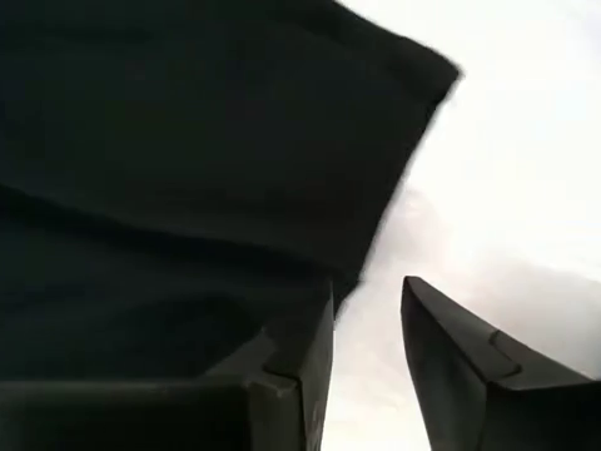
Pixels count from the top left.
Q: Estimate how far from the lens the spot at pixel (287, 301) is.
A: 0.174 m
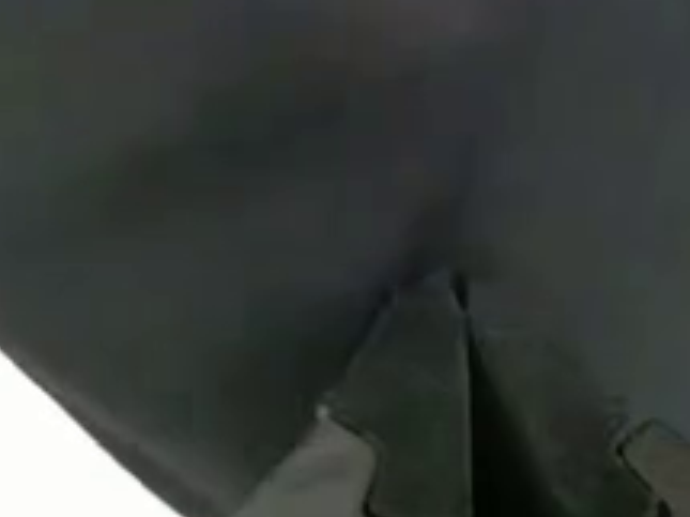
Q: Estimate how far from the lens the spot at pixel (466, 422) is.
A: 0.077 m
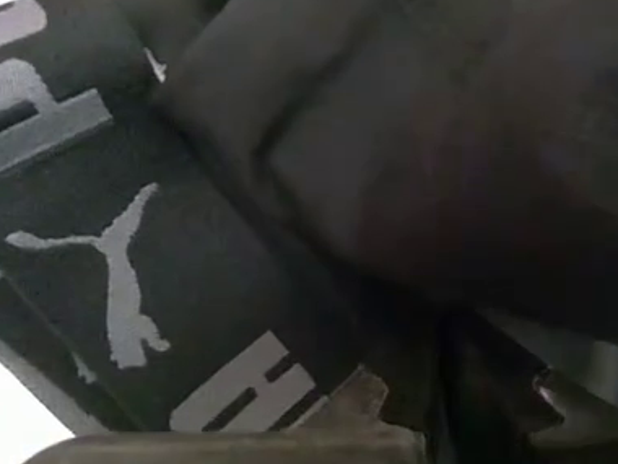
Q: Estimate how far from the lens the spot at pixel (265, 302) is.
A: 0.105 m
